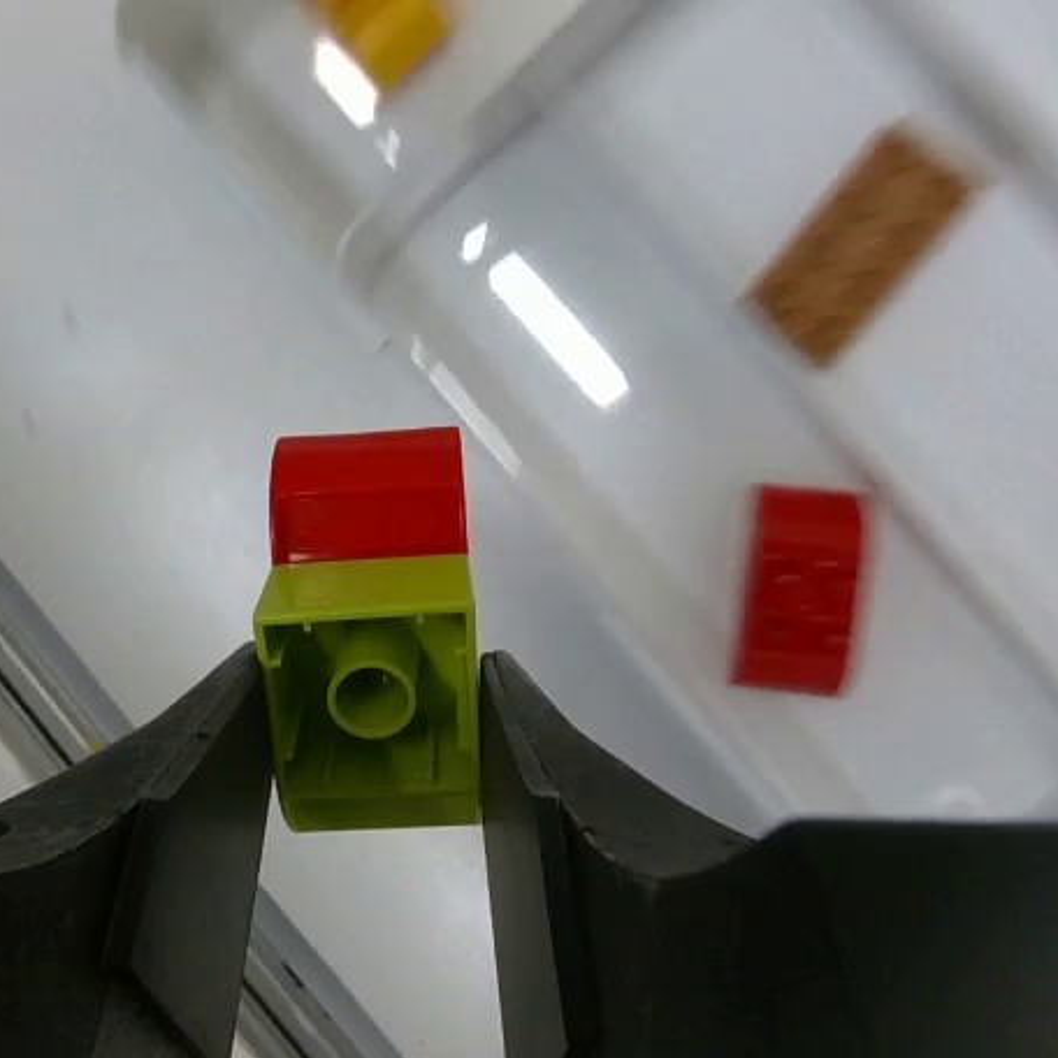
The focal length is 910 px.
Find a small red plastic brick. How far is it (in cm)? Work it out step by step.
Position in the image: (801, 590)
Endpoints: (789, 690), (814, 490)
Size in the image = √((814 - 789)² + (690 - 490)²) = 202 px
Actual size ≈ 5.7 cm
Depth = focal length × actual size / size in the image = 910 × 5.7 / 202 = 25.7 cm
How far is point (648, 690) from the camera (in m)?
0.287
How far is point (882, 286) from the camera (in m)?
0.245
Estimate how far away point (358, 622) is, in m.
0.135
